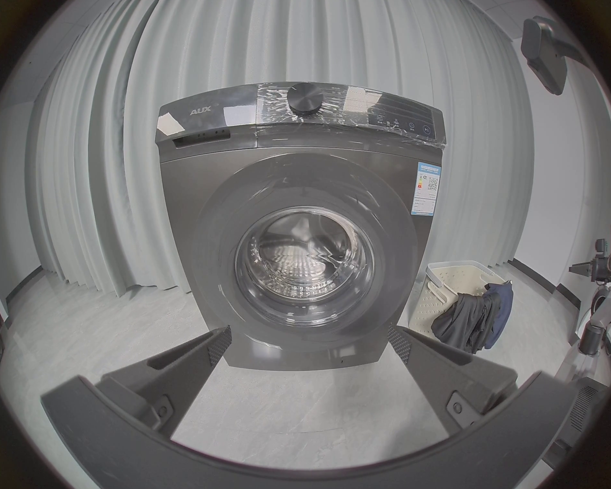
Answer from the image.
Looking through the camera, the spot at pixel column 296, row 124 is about 236 millimeters away.
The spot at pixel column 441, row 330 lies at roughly 426 millimeters from the camera.
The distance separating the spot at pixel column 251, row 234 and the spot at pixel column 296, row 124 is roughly 212 millimeters.
